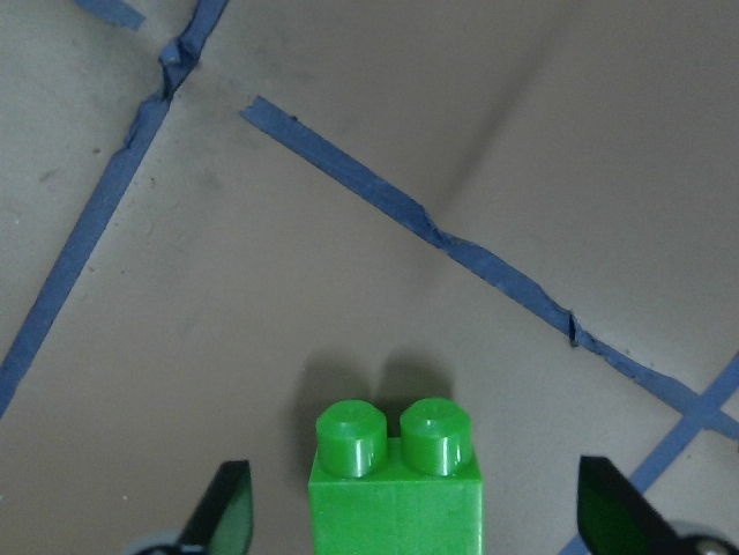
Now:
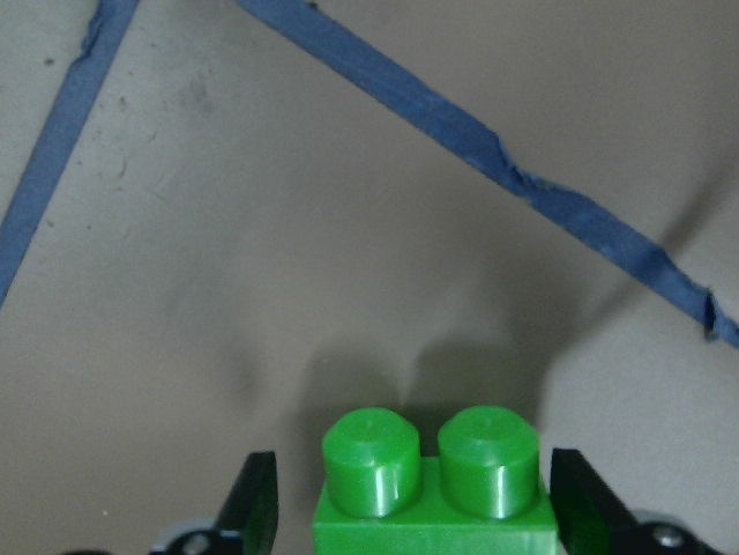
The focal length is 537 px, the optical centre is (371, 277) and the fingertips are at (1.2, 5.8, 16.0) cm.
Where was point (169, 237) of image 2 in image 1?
[185, 279]
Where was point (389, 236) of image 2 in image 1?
[351, 276]
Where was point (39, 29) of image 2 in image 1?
[90, 129]
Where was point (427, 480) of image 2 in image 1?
[392, 451]
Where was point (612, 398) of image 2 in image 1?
[511, 390]
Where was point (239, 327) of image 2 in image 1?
[240, 345]
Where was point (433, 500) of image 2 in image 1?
[396, 464]
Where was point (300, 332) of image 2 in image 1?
[289, 347]
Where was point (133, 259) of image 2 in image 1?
[156, 295]
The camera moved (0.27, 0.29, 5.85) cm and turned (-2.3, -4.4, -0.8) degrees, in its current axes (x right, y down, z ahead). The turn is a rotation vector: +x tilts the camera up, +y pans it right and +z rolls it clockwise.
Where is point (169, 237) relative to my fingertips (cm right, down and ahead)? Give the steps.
Same point in image 1: (185, 279)
Lens distortion: small
Corrected for the turn = (185, 279) rotated by (2.3, 4.4, 0.8) degrees = (230, 255)
Disparity in x = 230 - 169 = 61 px
Pixels from centre = 230 - 371 = -141 px
Depth = (focal length * move right - pixels from centre * move ahead) / disparity = (537 * 0.27 - (-141) * 5.85) / 61 = (144.99 - (-824.85)) / 61 = 969.84 / 61 = 15.9 cm
Right of the camera = (x - centre x) * depth / focal length = (169 - 371) * 15.9 / 537 = -6.0 cm
Down from the camera = (y - centre y) * depth / focal length = (237 - 277) * 15.9 / 537 = -1.2 cm
Offset = (right, down, depth) - fingertips = (-6.0, -1.2, 15.9) - (1.2, 5.8, 16.0) = (-7.2, -7.0, -0.1) cm
Between the fingers? no
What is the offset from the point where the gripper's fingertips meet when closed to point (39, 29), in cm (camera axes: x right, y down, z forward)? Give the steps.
Same point in image 1: (90, 129)
Lens distortion: small
Corrected for the turn = (90, 129) rotated by (2.3, 4.4, 0.8) degrees = (140, 108)
Disparity in x = 140 - 39 = 101 px
Pixels from centre = 140 - 371 = -231 px
Depth = (focal length * move right - pixels from centre * move ahead) / disparity = (537 * 0.27 - (-231) * 5.85) / 101 = (144.99 - (-1351.35)) / 101 = 1496.34 / 101 = 14.8 cm
Right of the camera = (x - centre x) * depth / focal length = (39 - 371) * 14.8 / 537 = -9.2 cm
Down from the camera = (y - centre y) * depth / focal length = (29 - 277) * 14.8 / 537 = -6.8 cm
Offset = (right, down, depth) - fingertips = (-9.2, -6.8, 14.8) - (1.2, 5.8, 16.0) = (-10.4, -12.6, -1.2) cm
Between the fingers? no
